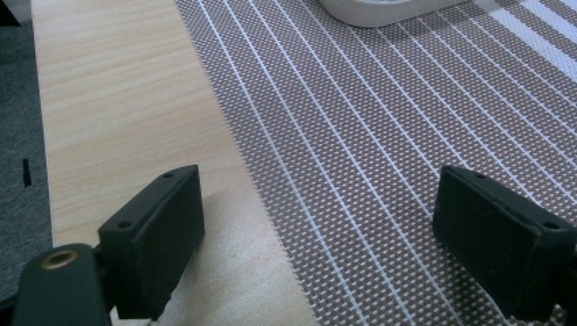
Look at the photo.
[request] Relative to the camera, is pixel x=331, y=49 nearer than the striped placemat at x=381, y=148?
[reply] No.
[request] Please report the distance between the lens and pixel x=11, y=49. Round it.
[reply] 109 cm.
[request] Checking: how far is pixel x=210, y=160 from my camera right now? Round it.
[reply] 11 cm.
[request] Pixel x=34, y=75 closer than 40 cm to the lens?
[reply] No.
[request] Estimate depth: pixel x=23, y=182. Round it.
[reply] 83 cm.
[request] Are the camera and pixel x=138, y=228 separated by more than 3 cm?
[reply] Yes.
